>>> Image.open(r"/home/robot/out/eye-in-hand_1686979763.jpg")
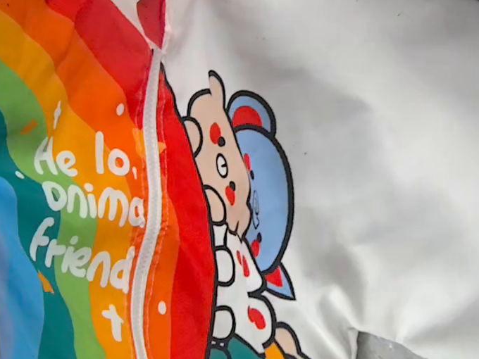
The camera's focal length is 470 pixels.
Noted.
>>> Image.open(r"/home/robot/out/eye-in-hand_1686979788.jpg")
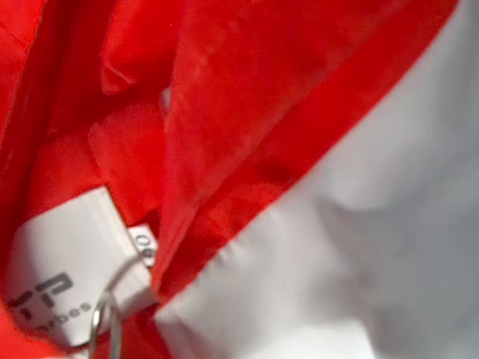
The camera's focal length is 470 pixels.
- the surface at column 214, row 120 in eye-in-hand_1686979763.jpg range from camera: 29.9 centimetres.
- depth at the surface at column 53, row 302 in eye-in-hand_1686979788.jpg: 10.7 centimetres.
